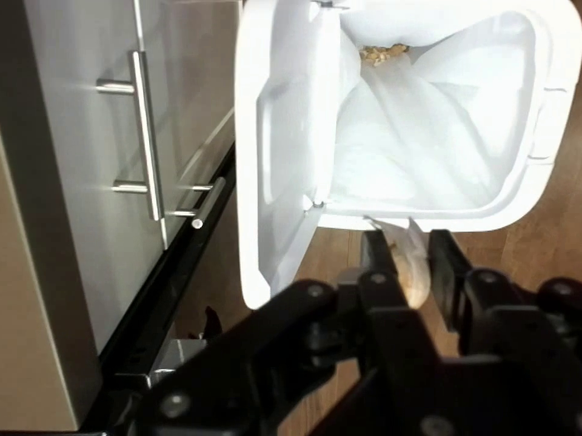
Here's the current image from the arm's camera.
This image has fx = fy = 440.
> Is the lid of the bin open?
Yes, it is open.
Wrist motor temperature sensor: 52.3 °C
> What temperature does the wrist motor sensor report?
The wrist motor temperature sensor reports 52.3 °C.
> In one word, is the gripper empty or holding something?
Holding
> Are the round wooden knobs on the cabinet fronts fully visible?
The cabinet fronts do not have round wooden knobs; they have silver metal bar handles.
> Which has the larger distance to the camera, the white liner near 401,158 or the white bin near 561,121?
the white liner
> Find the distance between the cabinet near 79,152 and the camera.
~31.0 cm
